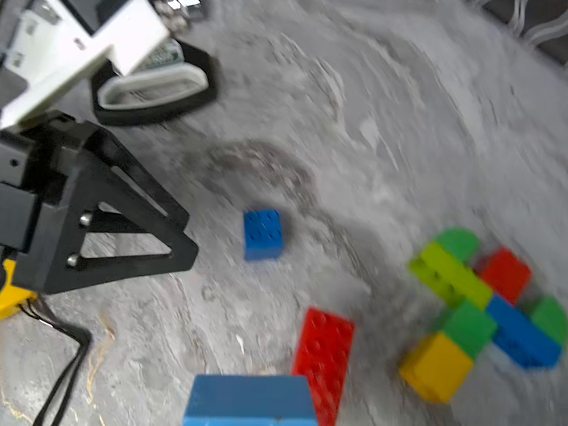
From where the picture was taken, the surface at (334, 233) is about 356mm away.
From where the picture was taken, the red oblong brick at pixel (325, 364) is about 216mm away.
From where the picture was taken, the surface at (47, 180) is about 165mm away.
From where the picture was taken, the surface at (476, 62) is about 460mm away.
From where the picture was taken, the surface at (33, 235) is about 155mm away.
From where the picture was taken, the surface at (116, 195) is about 170mm away.
